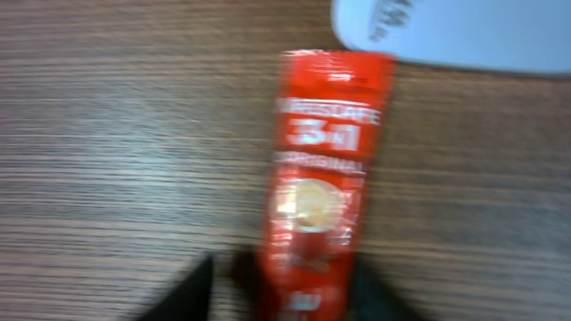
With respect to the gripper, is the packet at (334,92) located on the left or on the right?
right

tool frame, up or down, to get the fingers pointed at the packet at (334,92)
up

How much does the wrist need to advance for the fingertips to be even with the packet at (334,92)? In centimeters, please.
2.8

